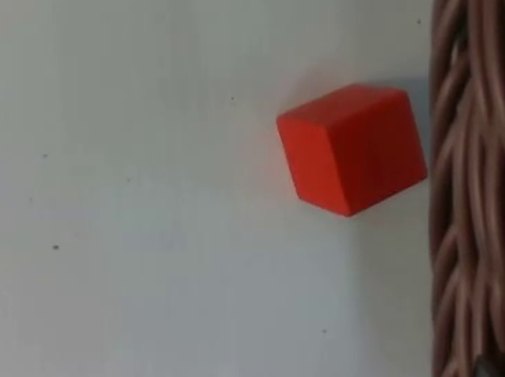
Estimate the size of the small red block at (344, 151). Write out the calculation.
True size ≈ 3.9 cm
Endpoints: (291, 170), (416, 128)
Size in pixels = √((416 - 291)² + (170 - 128)²) = 132 px
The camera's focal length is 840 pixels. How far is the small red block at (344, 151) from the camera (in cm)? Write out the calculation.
Depth = focal length × true size / size in pixels = 840 × 3.9 / 132 = 24.8 cm
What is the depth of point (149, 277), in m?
0.246
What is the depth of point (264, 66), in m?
0.252
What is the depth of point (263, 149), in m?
0.256
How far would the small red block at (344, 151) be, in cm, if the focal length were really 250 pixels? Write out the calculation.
Depth = focal length × true size / size in pixels = 250 × 3.9 / 132 = 7.4 cm
